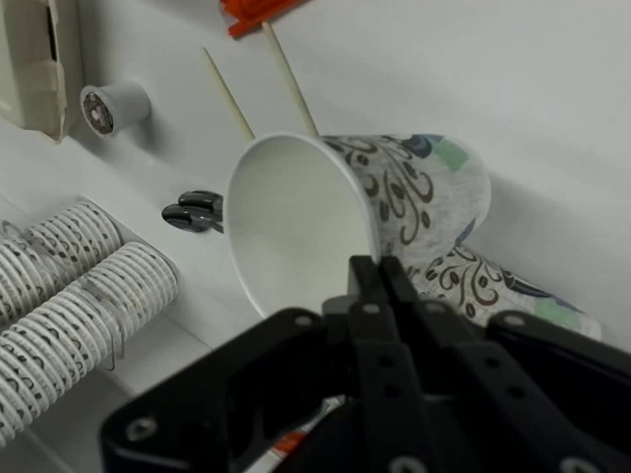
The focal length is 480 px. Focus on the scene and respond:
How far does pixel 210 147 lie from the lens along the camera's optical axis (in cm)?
43.7

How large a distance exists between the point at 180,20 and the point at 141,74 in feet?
0.26

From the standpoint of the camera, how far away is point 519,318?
0.408 ft

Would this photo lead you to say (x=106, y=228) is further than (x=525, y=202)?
Yes

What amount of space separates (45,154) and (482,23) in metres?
0.56

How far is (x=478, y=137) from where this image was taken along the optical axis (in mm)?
307

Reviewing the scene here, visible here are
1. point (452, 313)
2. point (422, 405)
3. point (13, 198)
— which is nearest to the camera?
point (422, 405)

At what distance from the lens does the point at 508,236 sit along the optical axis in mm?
328

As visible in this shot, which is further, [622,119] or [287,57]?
[287,57]

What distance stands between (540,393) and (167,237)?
1.655 ft

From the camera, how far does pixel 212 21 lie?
367 millimetres

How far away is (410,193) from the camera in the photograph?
0.644 ft

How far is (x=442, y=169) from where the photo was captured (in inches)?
8.79

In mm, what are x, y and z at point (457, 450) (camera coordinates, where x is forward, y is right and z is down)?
(84, 24, 37)

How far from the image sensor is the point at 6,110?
1.541 feet

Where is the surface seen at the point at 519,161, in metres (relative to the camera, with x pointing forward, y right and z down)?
(0.301, 0.123, -0.045)

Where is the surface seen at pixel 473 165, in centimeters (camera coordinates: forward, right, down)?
(25.2, 8.0, -3.6)

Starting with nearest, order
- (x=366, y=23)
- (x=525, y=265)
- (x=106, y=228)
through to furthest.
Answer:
(x=366, y=23), (x=525, y=265), (x=106, y=228)

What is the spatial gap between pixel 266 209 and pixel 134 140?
0.33 meters

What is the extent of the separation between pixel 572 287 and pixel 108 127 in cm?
39.4

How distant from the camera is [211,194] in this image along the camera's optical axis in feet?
1.51

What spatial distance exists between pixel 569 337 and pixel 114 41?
44.9 centimetres

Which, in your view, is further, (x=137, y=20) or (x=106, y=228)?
(x=106, y=228)
